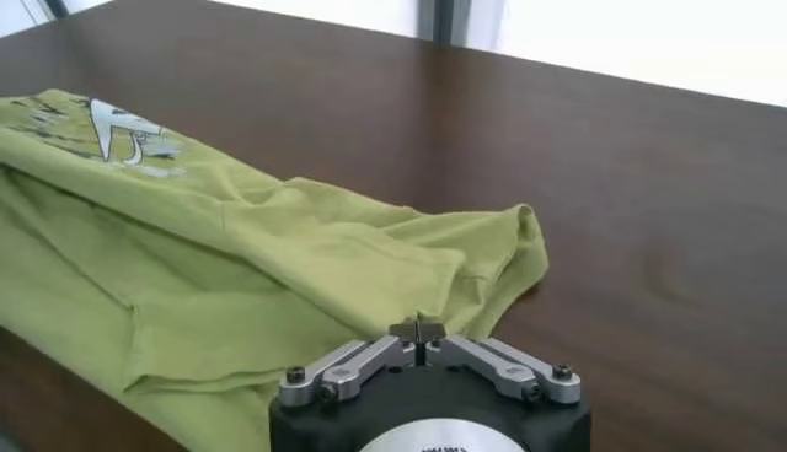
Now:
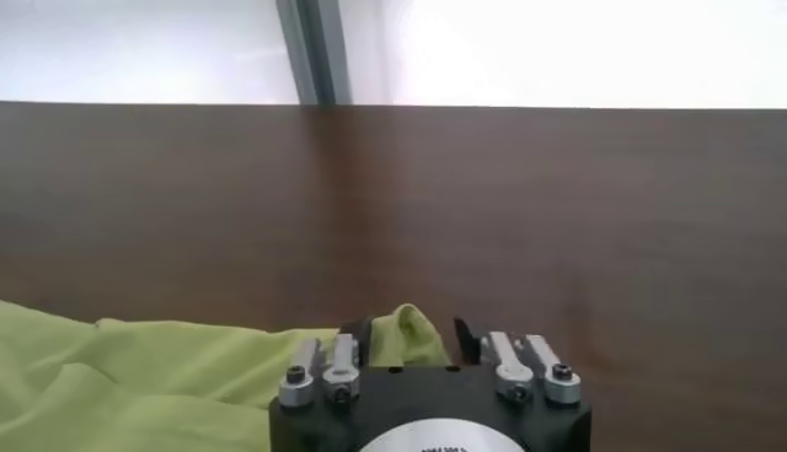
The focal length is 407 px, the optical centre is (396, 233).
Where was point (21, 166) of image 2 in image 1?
[211, 41]
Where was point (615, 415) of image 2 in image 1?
[699, 322]
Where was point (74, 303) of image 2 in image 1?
[276, 157]
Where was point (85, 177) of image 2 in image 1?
[265, 59]
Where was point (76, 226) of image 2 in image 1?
[266, 99]
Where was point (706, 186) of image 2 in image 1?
out of view
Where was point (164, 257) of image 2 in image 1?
[340, 136]
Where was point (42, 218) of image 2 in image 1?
[238, 87]
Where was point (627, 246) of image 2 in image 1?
[744, 209]
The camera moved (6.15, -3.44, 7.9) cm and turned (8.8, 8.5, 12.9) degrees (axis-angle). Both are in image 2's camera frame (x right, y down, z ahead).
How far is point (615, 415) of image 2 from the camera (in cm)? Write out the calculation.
Match in image 1: (699, 322)
Lens distortion: small
With the camera's turn undone = (699, 322) rotated by (-8.8, -8.5, -12.9) degrees = (639, 317)
Parallax in y = 317 - 415 = -98 px
Pixels from centre = 317 - 233 = 84 px
Depth = (focal length * move down - pixels from centre * move ahead) / parallax = (407 * (-3.44) - 84 * 7.9) / (-98) = (-1400.08 - 663.6) / (-98) = -2063.68 / (-98) = 21.1 cm
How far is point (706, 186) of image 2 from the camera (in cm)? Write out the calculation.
Match in image 1: out of view, so can't triangulate
Depth ~ 34.8 cm
